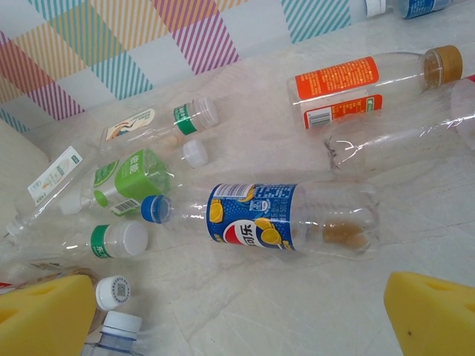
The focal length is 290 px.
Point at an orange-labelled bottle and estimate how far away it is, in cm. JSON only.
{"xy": [338, 85], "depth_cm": 28.1}
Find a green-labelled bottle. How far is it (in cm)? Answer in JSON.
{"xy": [130, 178], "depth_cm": 33.6}
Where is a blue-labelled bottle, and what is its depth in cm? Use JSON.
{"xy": [256, 215], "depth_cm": 23.8}
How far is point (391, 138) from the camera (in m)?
0.25
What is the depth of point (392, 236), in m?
0.24
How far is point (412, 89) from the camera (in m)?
0.28
